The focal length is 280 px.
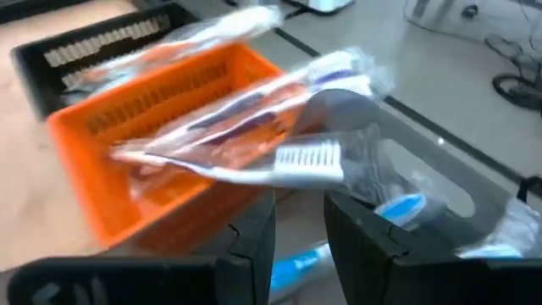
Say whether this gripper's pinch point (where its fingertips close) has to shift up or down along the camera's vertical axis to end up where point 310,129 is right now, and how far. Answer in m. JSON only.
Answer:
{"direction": "up", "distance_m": 0.034}

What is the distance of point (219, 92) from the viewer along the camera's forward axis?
24.4 centimetres

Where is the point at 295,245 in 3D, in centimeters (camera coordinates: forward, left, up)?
(18.3, -1.6, -6.1)

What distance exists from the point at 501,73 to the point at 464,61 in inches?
8.66

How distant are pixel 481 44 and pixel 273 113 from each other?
2.408m

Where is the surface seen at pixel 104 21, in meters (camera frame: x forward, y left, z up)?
(0.255, 0.158, 0.124)

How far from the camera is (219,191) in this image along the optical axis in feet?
0.503

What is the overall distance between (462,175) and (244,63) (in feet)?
0.561

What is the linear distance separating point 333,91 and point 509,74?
84.92 inches

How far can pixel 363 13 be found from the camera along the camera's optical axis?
2.173 meters

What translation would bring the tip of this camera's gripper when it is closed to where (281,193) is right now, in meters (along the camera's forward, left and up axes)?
(0.088, 0.004, -0.010)

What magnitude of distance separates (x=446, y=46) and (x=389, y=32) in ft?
1.316

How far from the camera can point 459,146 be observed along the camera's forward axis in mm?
1322

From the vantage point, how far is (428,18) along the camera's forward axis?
7.060 ft

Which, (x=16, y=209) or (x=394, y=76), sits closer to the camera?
(x=16, y=209)

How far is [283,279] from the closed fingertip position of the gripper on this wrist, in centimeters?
5.6

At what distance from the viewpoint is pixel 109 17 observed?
373 mm

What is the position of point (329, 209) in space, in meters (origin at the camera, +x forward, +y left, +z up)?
(0.098, -0.020, -0.020)

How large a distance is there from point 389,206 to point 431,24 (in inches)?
97.90

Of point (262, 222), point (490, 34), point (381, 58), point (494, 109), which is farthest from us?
point (490, 34)

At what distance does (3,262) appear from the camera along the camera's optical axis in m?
0.176

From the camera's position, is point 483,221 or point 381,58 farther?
point 381,58

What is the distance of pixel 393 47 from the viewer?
187.9 centimetres

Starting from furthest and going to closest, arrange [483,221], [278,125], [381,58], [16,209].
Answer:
[381,58] → [16,209] → [278,125] → [483,221]

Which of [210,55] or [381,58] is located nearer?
[210,55]

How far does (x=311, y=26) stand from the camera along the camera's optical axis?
6.650 ft

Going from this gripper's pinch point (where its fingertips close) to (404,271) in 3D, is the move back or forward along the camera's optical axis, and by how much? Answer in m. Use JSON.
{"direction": "back", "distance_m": 0.056}
